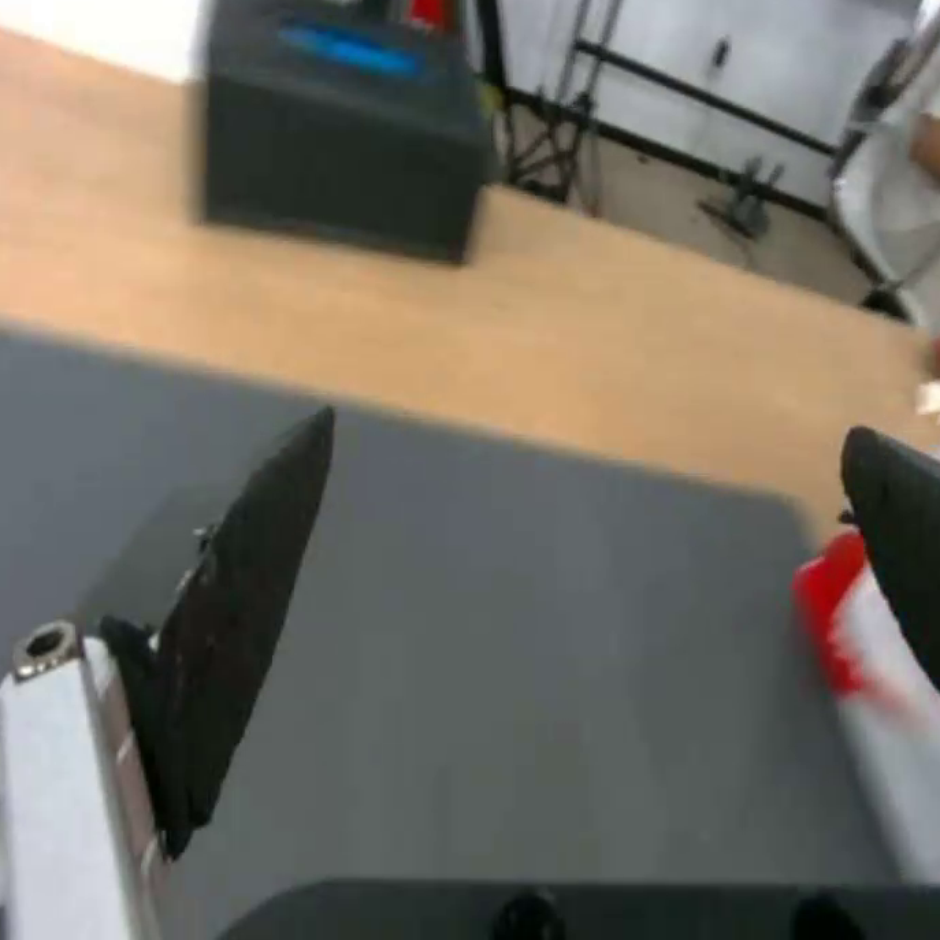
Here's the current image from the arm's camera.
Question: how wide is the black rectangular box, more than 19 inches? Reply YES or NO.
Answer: NO

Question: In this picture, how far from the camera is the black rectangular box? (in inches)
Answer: About 17.7 inches

